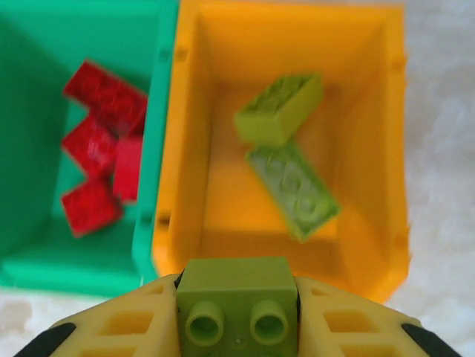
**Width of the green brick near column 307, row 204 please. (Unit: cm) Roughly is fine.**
My estimate is 3cm.

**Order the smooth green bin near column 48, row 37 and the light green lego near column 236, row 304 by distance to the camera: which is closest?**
The light green lego sits closer.

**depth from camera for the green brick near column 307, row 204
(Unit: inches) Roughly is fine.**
7in or so.

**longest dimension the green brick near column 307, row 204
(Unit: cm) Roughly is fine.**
Probably 6cm.

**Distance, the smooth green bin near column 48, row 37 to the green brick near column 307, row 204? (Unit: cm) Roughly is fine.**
I'd say 20cm.

